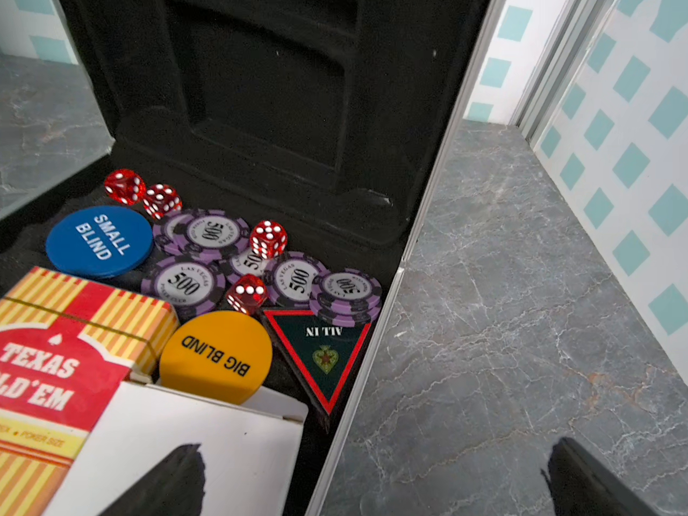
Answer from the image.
Which sits in front relative to the camera, the yellow Big Blind button at (215,356) or the plain white box at (235,477)? The plain white box.
How far are the yellow Big Blind button at (215,356) and the spot at pixel (511,148) from each other? (in cm) No need to be exact. 37 cm.
distance from camera to the blue Small Blind button at (98,239)? (in cm) No need to be exact. 21 cm.
Quick one: depth of the spot at pixel (511,148)? (in cm) No need to be exact. 40 cm.
In this image, which is closer: the spot at pixel (323,388) or the spot at pixel (21,194)? The spot at pixel (323,388).
